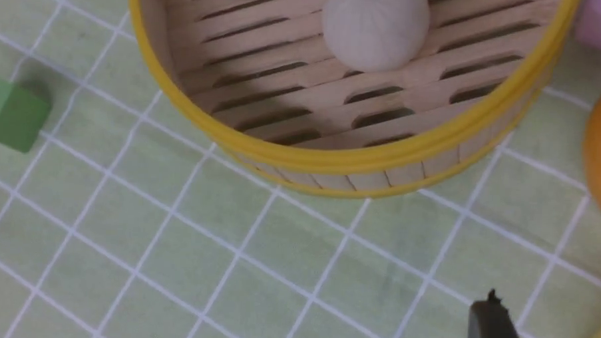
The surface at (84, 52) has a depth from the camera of 40.5cm.
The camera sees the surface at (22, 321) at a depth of 36.7cm.
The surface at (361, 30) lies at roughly 29.4cm from the camera.
